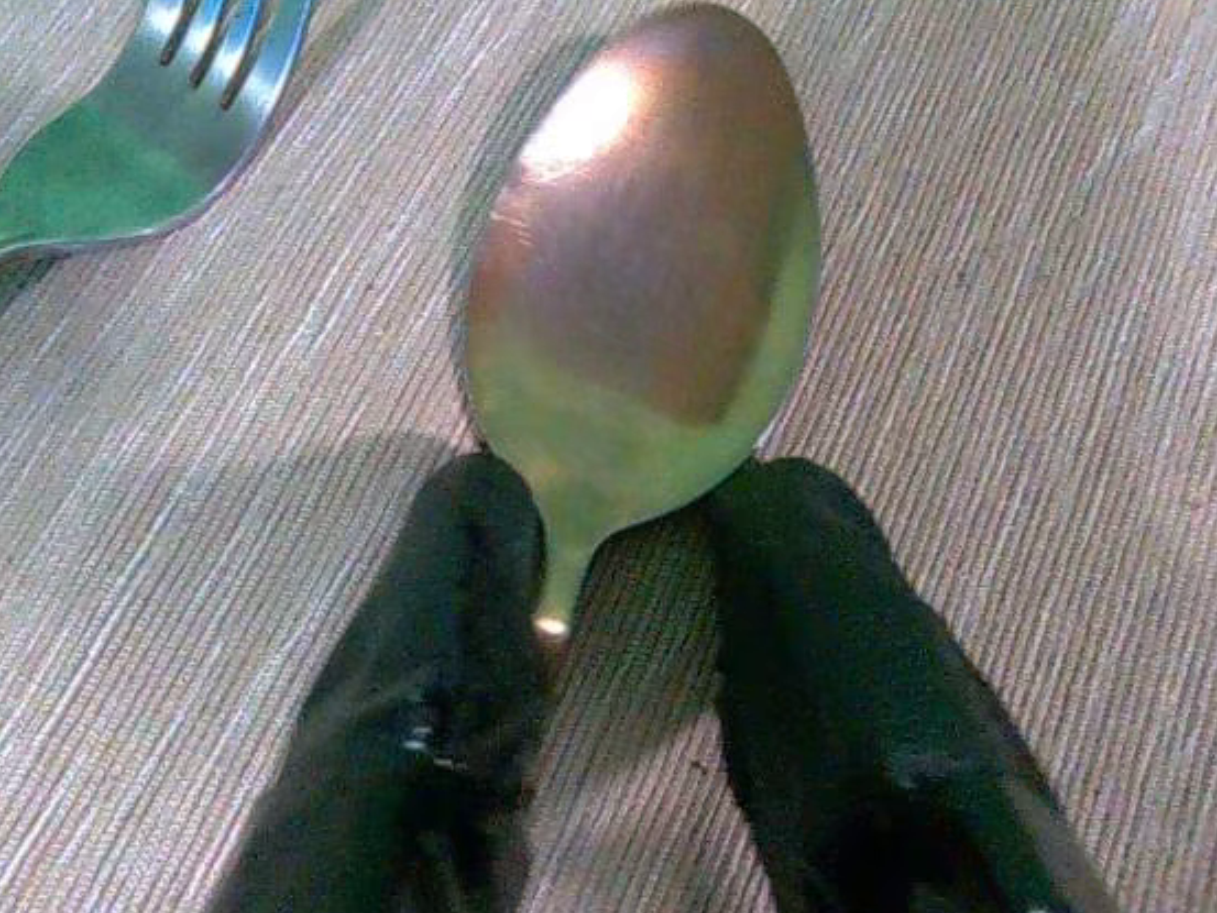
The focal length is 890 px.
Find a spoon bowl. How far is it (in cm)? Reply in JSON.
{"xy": [645, 273], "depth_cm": 10.4}
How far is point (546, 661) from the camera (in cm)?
8.4
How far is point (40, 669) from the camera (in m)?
0.09
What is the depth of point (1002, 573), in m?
0.10
